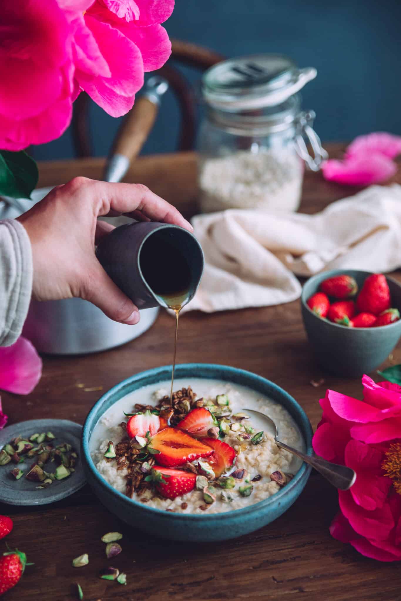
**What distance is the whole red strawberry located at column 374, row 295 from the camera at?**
78.6 centimetres

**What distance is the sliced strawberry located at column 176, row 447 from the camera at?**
65.7 centimetres

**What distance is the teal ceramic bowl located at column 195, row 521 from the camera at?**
58.4 centimetres

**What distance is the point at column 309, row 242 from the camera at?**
93.7 centimetres

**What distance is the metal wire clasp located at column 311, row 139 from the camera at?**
101.8 centimetres

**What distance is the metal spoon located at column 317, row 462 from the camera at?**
62.0 centimetres

